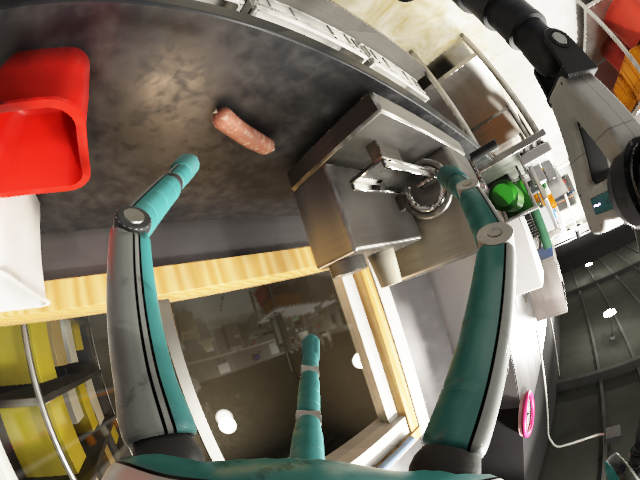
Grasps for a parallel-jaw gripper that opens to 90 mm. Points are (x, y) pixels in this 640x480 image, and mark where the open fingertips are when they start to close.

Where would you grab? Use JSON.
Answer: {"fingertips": [[207, 127], [257, 113]]}

